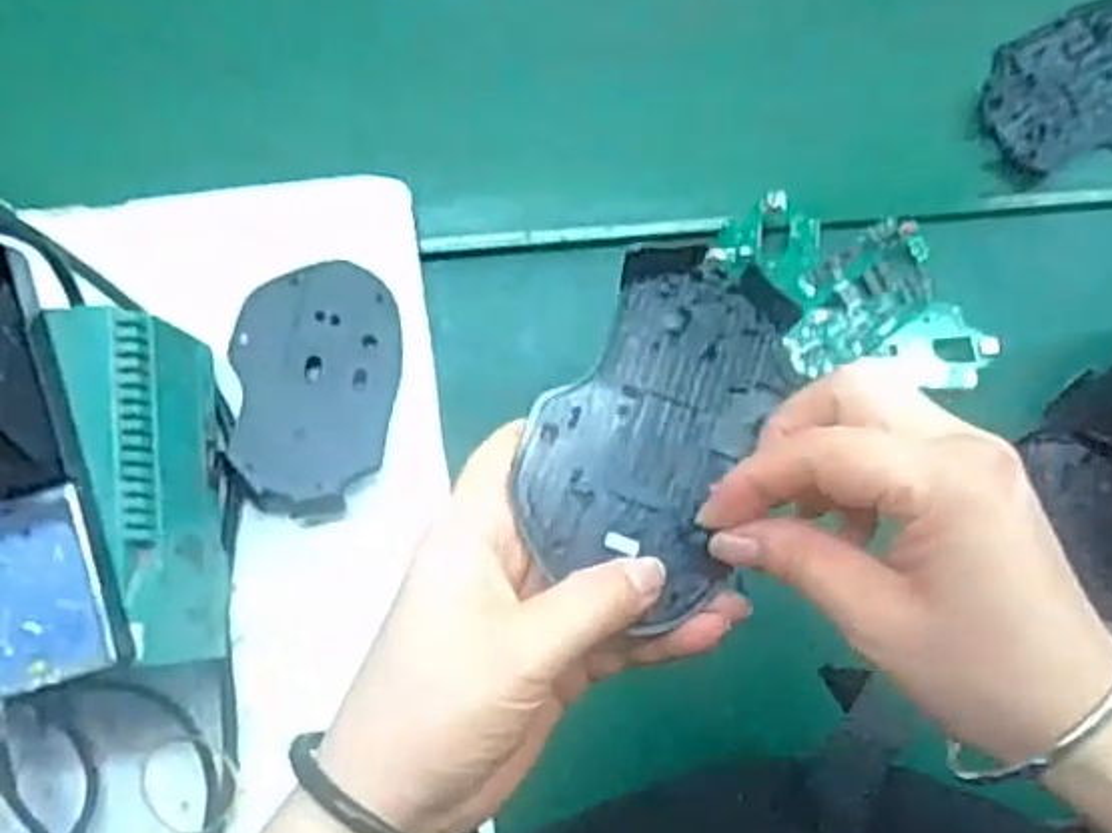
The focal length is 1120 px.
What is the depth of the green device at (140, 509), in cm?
47.0
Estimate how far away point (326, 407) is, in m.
0.50
